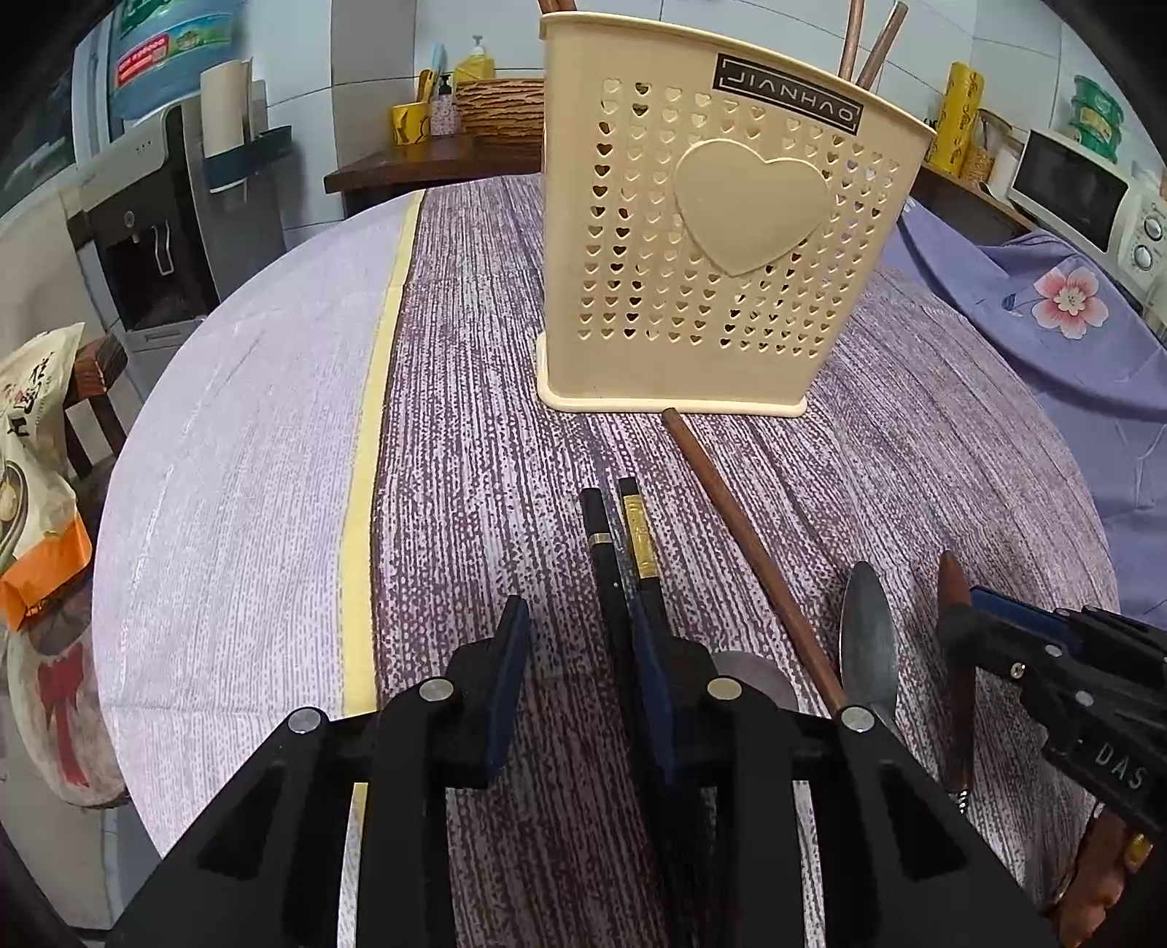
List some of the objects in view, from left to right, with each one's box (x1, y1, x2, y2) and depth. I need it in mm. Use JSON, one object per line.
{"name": "beige plastic basket", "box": [537, 13, 933, 416], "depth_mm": 118}
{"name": "black chopstick", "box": [618, 477, 672, 635], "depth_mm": 144}
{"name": "metal spoon", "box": [712, 650, 799, 712], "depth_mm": 123}
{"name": "metal spoon", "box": [840, 561, 902, 740], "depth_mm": 117}

